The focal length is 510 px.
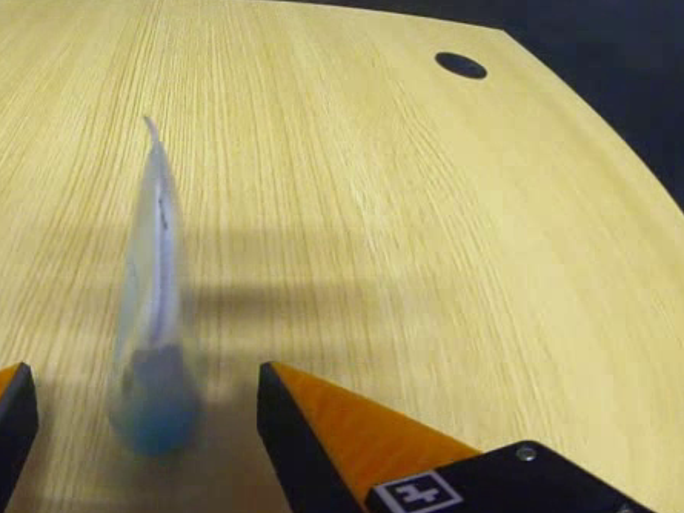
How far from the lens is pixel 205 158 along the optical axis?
27.4 cm

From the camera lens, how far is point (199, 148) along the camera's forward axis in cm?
27.8

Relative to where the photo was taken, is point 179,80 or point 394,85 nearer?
point 179,80

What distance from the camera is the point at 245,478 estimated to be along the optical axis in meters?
0.16

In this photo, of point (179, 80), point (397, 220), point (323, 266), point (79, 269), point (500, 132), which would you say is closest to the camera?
point (79, 269)

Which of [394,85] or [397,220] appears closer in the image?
[397,220]

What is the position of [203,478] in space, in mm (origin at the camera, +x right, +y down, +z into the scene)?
(-39, 90, 156)

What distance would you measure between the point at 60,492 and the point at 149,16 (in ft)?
1.48

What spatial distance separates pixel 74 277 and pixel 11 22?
0.35 meters

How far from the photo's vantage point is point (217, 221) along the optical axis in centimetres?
24.3

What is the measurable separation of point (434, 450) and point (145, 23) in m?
0.44

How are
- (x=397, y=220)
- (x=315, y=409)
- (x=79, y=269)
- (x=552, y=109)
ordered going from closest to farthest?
(x=315, y=409), (x=79, y=269), (x=397, y=220), (x=552, y=109)

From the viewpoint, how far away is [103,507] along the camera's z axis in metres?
0.14

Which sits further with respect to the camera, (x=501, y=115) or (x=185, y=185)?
(x=501, y=115)

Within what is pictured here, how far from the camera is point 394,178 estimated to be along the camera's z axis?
298mm

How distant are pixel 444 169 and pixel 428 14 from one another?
1.070ft

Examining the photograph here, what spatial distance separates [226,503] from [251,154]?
0.706 feet

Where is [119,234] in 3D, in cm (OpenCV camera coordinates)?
(-10.6, -1.1, 22.2)

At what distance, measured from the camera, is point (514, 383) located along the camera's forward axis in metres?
0.22

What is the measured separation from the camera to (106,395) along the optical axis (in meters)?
0.17

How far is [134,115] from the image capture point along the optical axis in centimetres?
28.6

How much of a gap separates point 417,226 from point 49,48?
0.33 metres

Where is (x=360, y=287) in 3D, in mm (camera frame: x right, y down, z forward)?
(9, 17, 237)
